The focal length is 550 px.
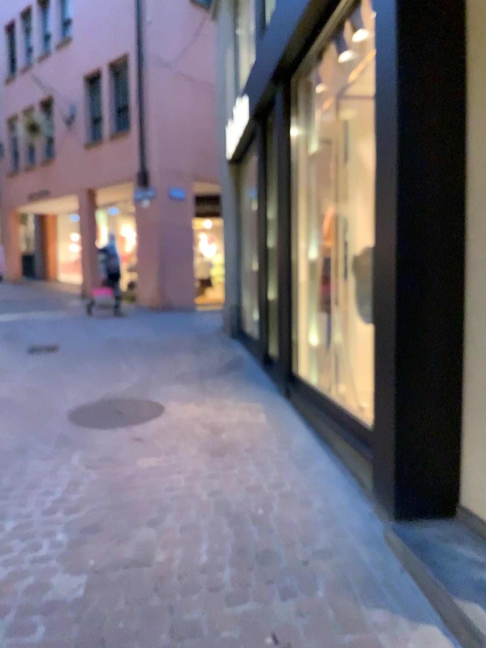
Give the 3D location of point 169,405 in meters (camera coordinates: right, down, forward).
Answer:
(-0.58, 0.71, 4.38)

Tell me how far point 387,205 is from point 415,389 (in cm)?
78

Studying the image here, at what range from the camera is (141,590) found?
2023mm

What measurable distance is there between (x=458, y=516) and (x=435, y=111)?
1689 millimetres

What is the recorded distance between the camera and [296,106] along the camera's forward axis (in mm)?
4180

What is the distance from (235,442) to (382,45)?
2356 millimetres

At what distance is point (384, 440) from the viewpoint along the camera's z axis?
7.62 feet

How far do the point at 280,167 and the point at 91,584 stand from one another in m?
3.32

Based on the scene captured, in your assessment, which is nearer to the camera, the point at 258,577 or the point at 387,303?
the point at 258,577

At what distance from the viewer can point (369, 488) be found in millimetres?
2627

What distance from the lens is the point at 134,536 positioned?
238 centimetres

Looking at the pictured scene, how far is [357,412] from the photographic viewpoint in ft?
10.7

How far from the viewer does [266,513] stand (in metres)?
2.53

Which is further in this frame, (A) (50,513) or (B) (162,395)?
(B) (162,395)

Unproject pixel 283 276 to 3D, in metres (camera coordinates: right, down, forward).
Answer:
(0.34, -0.34, 4.49)

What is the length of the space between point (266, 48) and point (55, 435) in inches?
121

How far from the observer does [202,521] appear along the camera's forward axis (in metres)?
2.49

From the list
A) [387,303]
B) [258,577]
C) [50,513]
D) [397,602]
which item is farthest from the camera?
[50,513]

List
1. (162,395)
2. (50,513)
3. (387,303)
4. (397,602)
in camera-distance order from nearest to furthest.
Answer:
(397,602)
(387,303)
(50,513)
(162,395)

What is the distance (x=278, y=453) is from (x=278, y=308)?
158 cm

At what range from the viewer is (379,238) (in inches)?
90.1

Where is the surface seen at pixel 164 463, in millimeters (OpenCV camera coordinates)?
(-449, 849, 3174)

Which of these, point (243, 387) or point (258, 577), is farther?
point (243, 387)
